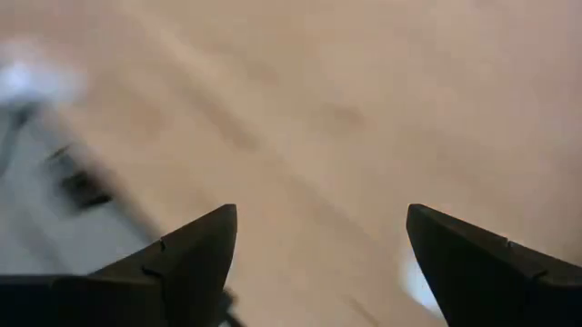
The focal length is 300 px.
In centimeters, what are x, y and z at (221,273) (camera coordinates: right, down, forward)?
(-2.2, 3.3, 9.0)

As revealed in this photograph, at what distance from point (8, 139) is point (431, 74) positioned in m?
0.591

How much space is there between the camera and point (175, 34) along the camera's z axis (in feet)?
1.019

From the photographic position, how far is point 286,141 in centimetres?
28.3

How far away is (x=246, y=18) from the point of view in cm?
27.9

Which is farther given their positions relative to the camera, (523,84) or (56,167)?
(56,167)

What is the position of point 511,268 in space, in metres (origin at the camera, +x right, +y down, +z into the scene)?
(0.046, 0.022, 0.061)

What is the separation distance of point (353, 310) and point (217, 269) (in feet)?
0.793

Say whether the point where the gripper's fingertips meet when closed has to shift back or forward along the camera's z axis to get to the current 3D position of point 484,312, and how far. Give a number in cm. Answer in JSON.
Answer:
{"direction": "back", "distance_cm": 4.0}

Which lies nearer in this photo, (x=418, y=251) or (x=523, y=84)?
(x=418, y=251)

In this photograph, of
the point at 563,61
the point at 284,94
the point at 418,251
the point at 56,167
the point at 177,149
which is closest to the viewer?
the point at 418,251

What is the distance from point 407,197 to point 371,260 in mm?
68

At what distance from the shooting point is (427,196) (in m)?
0.245

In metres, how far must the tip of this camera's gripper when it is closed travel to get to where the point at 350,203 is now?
0.168

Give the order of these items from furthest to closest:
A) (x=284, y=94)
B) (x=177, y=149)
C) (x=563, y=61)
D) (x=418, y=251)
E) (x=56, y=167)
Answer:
(x=56, y=167) > (x=177, y=149) > (x=284, y=94) > (x=563, y=61) > (x=418, y=251)

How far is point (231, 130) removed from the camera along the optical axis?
304 mm

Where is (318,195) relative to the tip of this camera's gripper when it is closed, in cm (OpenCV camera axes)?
(1.5, 1.0, 17.1)

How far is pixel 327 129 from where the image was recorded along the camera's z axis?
10.52 inches

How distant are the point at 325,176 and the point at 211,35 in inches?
7.15

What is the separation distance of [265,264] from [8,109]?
0.455 metres

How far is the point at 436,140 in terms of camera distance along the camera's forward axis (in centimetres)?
23.7

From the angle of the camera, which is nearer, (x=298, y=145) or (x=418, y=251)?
(x=418, y=251)

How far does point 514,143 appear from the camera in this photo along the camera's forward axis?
0.218m

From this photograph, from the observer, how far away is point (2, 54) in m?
0.423

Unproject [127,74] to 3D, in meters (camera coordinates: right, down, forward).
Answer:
(-0.193, -0.108, 0.343)

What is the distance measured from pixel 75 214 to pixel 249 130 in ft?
1.037

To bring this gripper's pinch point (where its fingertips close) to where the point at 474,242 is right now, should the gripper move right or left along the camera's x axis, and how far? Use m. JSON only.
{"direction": "right", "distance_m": 0.035}
